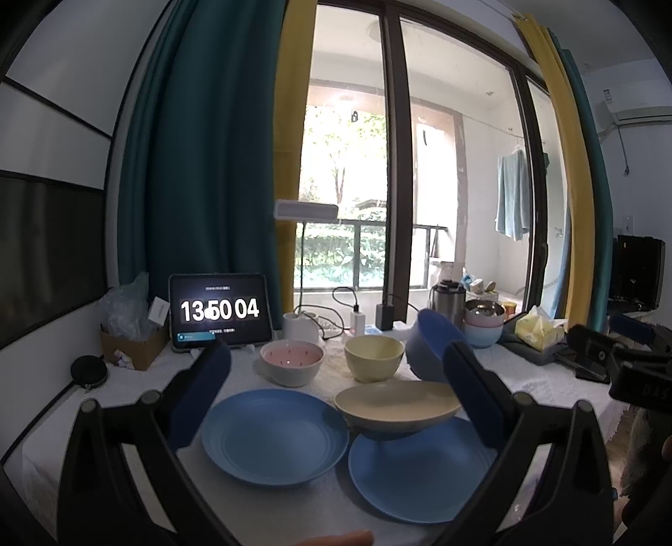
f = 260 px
Relative to the camera, point x=239, y=158 sits at a depth of 21.5 inches.
In this image, the depth of point x=254, y=254 is roughly 24.0 inches.
Seen from the camera, point x=293, y=279 lies at a depth of 25.8 inches.
For point x=237, y=92 versus point x=408, y=244, the deeper object is point x=408, y=244.
From the viewpoint of this photo, point x=325, y=85 is 73.1 inches away.
The depth of point x=357, y=287 is 92.4 inches.
